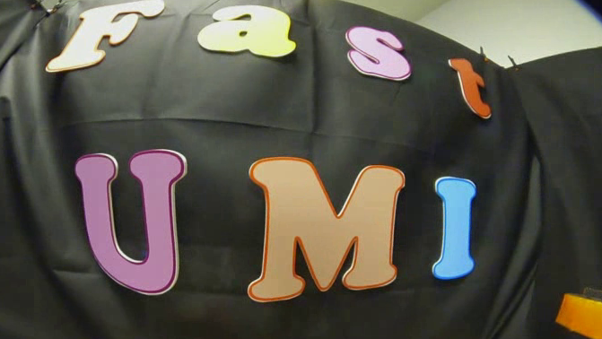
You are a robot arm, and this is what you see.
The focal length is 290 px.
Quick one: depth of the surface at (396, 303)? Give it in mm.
604 mm
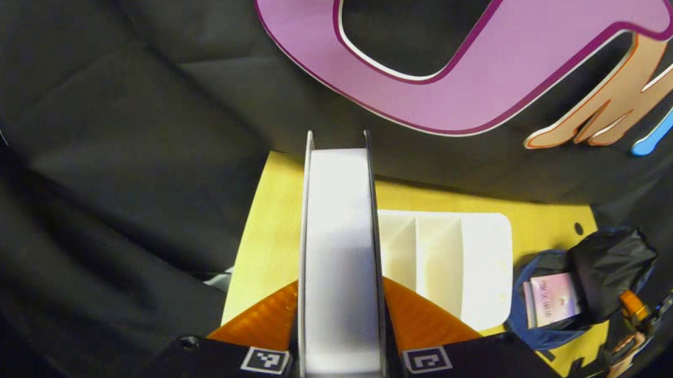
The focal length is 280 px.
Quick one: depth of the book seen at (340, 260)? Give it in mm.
116 mm
